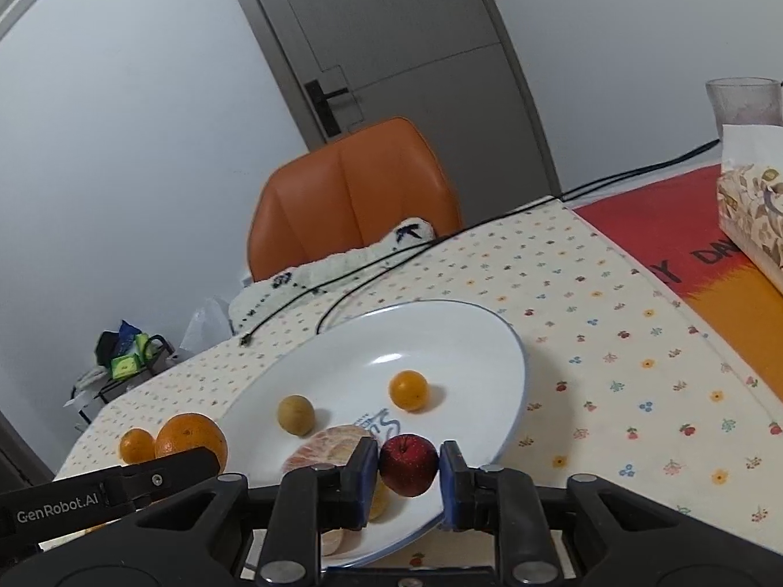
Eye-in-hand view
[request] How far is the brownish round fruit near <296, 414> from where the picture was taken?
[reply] 269mm.
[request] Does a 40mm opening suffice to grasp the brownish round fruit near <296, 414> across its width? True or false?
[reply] True.
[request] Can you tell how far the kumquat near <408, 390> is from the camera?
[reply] 249mm.
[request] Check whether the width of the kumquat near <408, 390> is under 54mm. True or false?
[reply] True.
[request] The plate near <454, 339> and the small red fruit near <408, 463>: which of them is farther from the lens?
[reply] The plate.
